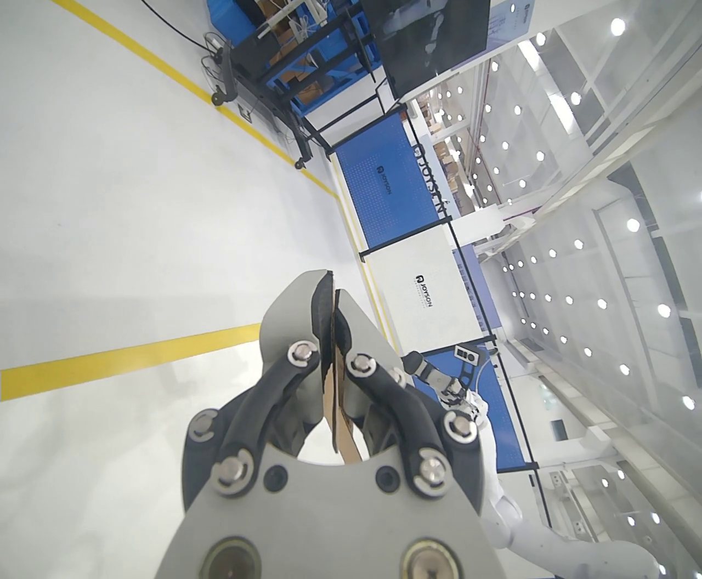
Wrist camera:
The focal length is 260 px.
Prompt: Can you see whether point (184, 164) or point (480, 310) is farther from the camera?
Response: In this photo, of point (184, 164) and point (480, 310), the more distant one is point (480, 310).

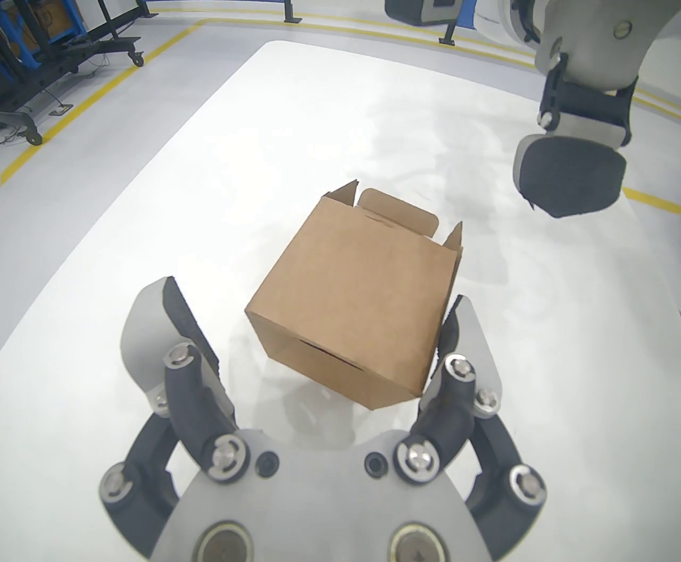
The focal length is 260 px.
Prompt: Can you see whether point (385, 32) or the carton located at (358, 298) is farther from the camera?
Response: In this photo, of point (385, 32) and the carton located at (358, 298), the more distant one is point (385, 32).

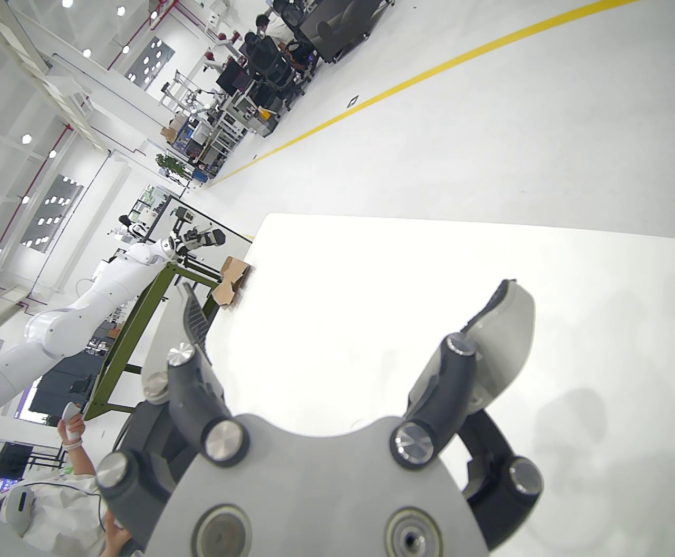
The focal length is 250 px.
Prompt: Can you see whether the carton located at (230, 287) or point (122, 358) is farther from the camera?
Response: In this photo, of the carton located at (230, 287) and point (122, 358), the more distant one is point (122, 358).

